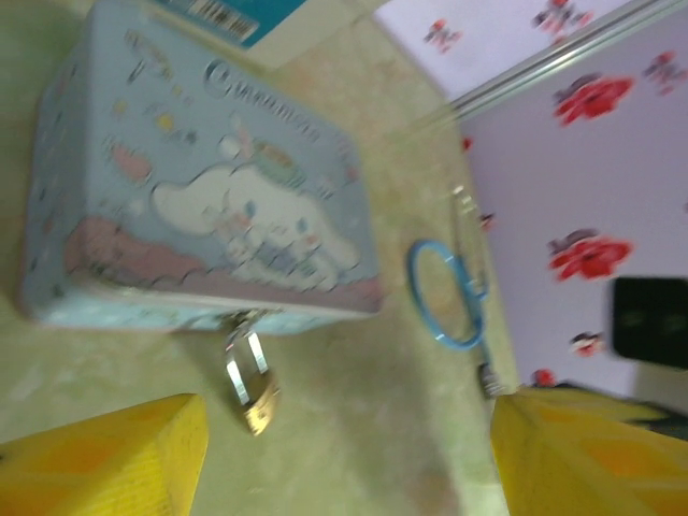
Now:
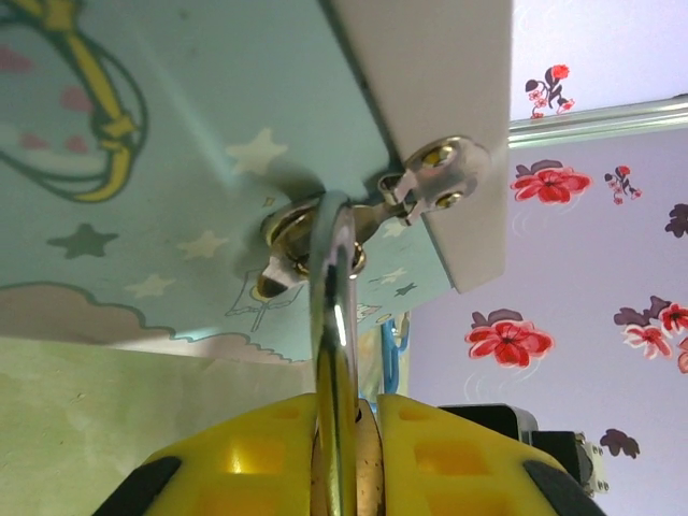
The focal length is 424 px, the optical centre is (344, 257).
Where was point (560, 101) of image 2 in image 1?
[577, 17]
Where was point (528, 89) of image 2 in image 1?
[539, 22]
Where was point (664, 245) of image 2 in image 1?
out of view
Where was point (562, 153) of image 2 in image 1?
[595, 64]
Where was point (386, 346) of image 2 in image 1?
[468, 296]
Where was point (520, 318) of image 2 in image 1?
[597, 233]
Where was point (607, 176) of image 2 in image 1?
[650, 69]
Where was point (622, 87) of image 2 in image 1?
out of view
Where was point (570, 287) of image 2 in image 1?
[637, 190]
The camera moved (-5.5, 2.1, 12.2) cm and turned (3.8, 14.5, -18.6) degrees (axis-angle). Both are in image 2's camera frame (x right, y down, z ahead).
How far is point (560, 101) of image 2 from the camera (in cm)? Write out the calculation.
In image 1: (577, 17)
Lens distortion: small
Without the rotation = (577, 17) rotated by (-3.8, -14.5, 18.6) degrees = (499, 134)
Shift in x = 499 - 560 = -61 px
Pixels from centre = 499 - 344 = 155 px
Depth = (focal length × move right - pixels from centre × move ahead) / shift = (424 × (-5.5) - 155 × 12.2) / (-61) = (-2332 - 1891) / (-61) = -4223 / (-61) = 69.2 cm
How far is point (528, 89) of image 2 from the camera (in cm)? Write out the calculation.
In image 1: (539, 22)
Lens distortion: small
Without the rotation = (539, 22) rotated by (-3.8, -14.5, 18.6) degrees = (470, 125)
Shift in x = 470 - 528 = -58 px
Pixels from centre = 470 - 344 = 126 px
Depth = (focal length × move right - pixels from centre × move ahead) / shift = (424 × (-5.5) - 126 × 12.2) / (-58) = (-2332 - 1537.2) / (-58) = -3869.2 / (-58) = 66.7 cm
